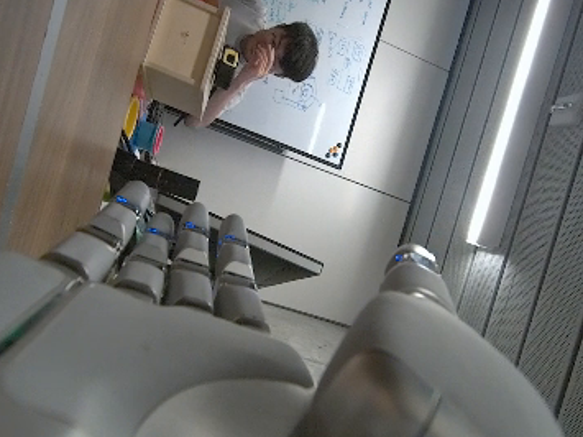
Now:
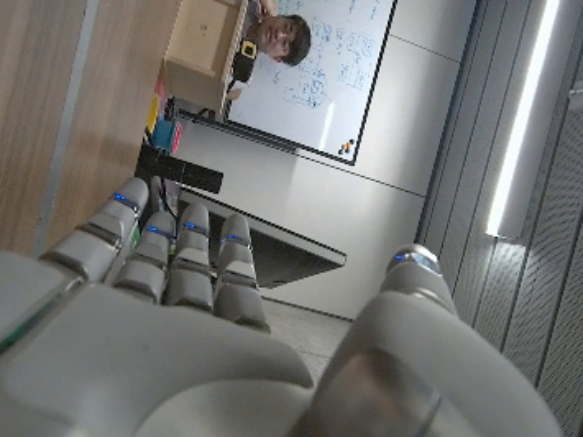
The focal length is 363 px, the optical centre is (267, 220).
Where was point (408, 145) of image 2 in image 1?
[395, 151]
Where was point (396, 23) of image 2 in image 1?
[387, 30]
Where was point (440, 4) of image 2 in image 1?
[432, 12]
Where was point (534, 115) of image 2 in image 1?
[516, 128]
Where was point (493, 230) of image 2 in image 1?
[473, 239]
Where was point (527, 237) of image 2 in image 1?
[506, 247]
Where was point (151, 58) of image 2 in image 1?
[128, 62]
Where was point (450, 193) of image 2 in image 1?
[434, 200]
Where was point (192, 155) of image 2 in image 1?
[179, 154]
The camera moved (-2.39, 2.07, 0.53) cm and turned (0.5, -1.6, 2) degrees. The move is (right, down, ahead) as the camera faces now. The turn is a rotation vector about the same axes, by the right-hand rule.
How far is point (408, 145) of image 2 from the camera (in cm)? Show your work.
In image 1: (395, 151)
Lens distortion: small
With the camera's turn undone = (395, 151) rotated by (-0.5, 1.6, -2) degrees = (404, 149)
Parallax in x = 404 - 408 = -4 px, too small to triangulate
Depth: about 236.3 cm
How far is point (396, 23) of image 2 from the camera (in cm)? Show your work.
In image 1: (387, 30)
Lens distortion: small, but non-square pixels can throw off triangulation
Depth: about 229.7 cm
